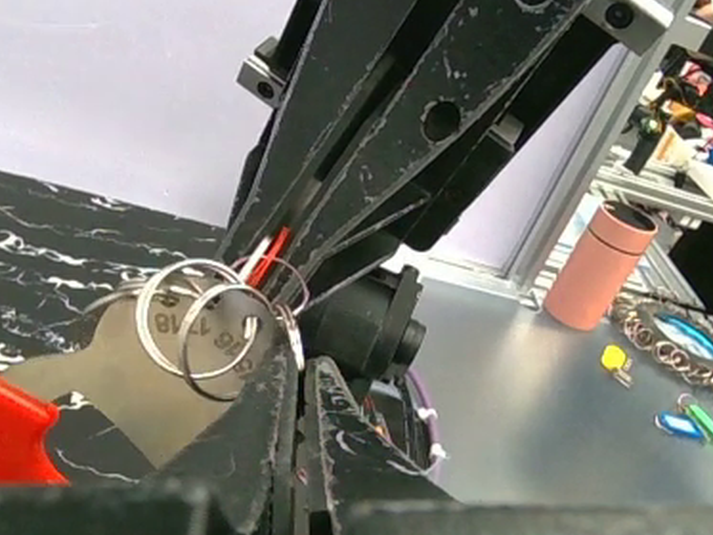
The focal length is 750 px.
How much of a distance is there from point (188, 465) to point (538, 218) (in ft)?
2.591

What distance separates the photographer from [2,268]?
603 millimetres

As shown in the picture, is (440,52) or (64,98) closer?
(440,52)

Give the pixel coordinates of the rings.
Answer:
(203, 321)

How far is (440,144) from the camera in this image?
166 mm

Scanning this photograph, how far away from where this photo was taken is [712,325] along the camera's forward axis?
3.208 ft

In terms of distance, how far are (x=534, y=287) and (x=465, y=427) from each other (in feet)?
0.989

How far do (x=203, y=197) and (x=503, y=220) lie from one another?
1.099ft

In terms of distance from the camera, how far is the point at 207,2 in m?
0.691

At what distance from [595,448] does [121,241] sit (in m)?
0.471

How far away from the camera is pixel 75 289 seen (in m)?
0.611

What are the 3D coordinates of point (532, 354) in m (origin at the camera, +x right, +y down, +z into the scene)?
(0.178, 0.089, 0.767)

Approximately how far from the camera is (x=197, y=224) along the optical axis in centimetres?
76.0

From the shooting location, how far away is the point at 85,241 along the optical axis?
671mm

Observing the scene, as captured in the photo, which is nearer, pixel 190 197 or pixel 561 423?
pixel 561 423

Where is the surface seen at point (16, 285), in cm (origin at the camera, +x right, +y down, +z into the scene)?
(-27.7, 1.5, 59.1)

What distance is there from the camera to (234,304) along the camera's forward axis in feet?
0.539

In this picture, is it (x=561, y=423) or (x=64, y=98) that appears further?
(x=64, y=98)
